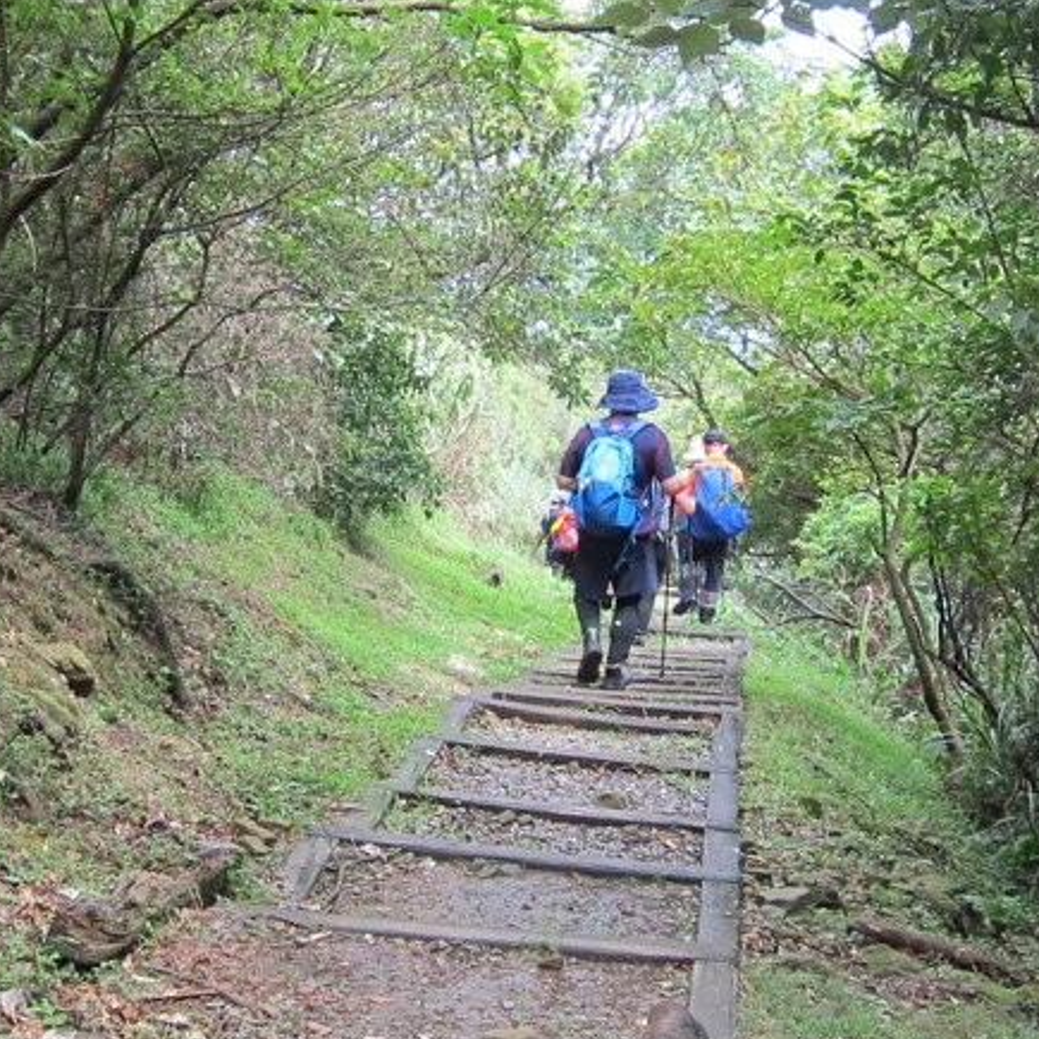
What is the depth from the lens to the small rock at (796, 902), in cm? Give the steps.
Edge pixels: (760, 899), (840, 899)
Actual size parallel to the image plane: about 31.7 cm
Size in pixels = 840 - 760 = 80 px
Focal length: about 1560 px
Distance from the camera = focal length * actual size / size in pixels = 1560 * 31.7 / 80 = 618.1 cm
